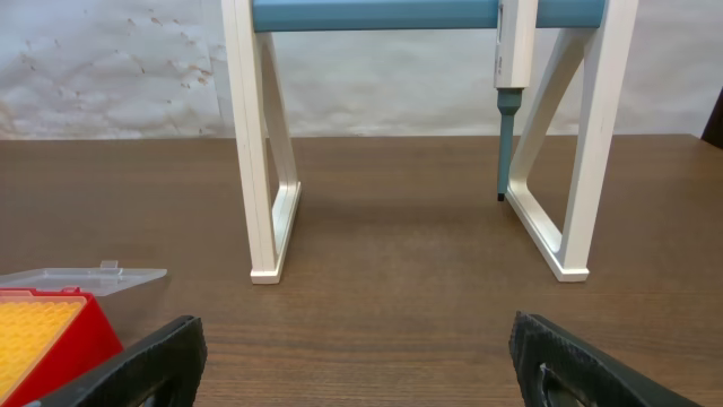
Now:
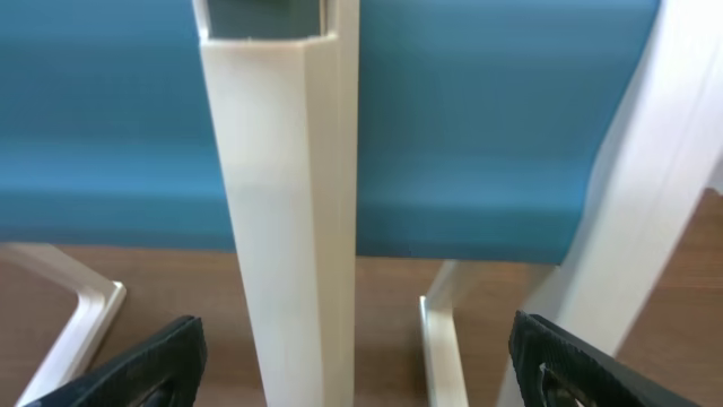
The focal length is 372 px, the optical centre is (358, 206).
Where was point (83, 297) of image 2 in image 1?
[282, 181]
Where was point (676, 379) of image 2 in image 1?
[692, 214]
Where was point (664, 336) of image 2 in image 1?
[681, 198]
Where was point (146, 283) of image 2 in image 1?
[310, 184]
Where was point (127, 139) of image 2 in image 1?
out of view
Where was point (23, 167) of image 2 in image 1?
out of view
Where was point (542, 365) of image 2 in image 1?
on the gripper
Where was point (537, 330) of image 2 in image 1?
on the gripper
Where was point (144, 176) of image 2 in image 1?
out of view
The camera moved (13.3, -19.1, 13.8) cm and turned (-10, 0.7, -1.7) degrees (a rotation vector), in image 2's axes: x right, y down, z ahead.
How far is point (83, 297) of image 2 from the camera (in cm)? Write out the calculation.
In image 1: (282, 181)
Lens distortion: small
With the camera's turn undone = (282, 181) rotated by (10, -0.7, 1.7) degrees = (277, 112)
Parallax in x = 277 − 83 = 194 px
Pixels from centre = 277 − 358 = -81 px
Depth = (focal length × move right − pixels from centre × move ahead) / parallax = (372 × 13.3 − (-81) × 13.8) / 194 = (4947.6 − (-1117.8)) / 194 = 6065.4 / 194 = 31.3 cm
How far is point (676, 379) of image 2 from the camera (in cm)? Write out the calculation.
In image 1: (692, 214)
Lens distortion: small
With the camera's turn undone = (692, 214) rotated by (10, -0.7, 1.7) degrees = (687, 159)
Parallax in y = 159 − 379 = -220 px
Pixels from centre = 159 − 206 = -47 px
Depth = (focal length × move down − pixels from centre × move ahead) / parallax = (372 × (-19.1) − (-47) × 13.8) / (-220) = (-7105.2 − (-648.6)) / (-220) = -6456.6 / (-220) = 29.3 cm
